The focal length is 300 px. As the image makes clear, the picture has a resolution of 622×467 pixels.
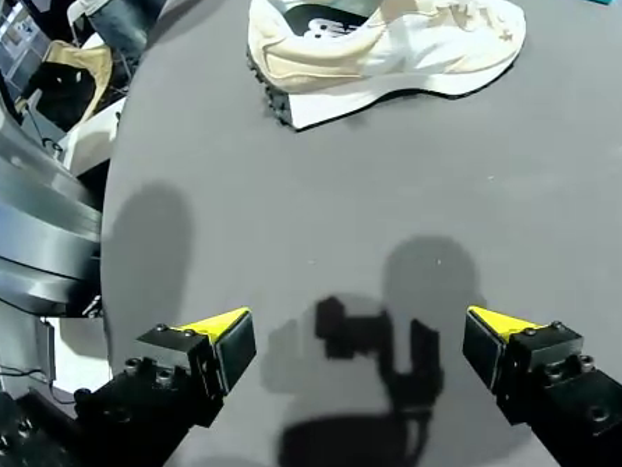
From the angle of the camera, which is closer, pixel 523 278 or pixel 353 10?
pixel 523 278

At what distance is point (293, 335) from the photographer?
22.1 centimetres

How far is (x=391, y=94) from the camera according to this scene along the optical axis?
253 mm

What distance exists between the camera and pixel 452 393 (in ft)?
0.60

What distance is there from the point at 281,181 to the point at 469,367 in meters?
0.22

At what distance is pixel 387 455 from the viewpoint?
0.18 meters

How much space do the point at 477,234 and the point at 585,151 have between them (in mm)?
163

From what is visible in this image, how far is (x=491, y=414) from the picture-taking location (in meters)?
0.17

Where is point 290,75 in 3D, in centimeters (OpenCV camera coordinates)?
(-2.0, -12.3, 21.1)

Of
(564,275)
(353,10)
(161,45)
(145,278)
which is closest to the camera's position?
(564,275)

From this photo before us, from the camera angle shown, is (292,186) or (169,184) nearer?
(292,186)

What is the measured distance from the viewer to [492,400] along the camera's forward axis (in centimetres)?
17.2

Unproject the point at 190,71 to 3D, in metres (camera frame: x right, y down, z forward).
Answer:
(-0.169, -0.206, 0.328)

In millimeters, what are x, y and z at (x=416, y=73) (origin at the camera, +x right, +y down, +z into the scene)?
(87, -138, 216)

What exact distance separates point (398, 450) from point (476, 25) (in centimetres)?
37.1

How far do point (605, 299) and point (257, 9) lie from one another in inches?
14.90

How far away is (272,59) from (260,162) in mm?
96

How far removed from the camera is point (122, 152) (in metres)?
0.32

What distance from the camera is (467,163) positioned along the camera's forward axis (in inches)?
8.70

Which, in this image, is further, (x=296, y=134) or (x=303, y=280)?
(x=296, y=134)

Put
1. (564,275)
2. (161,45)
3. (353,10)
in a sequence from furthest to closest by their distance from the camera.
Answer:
1. (161,45)
2. (353,10)
3. (564,275)

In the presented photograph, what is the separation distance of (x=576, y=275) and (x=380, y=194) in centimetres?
19.1

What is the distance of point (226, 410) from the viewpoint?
8.56 inches
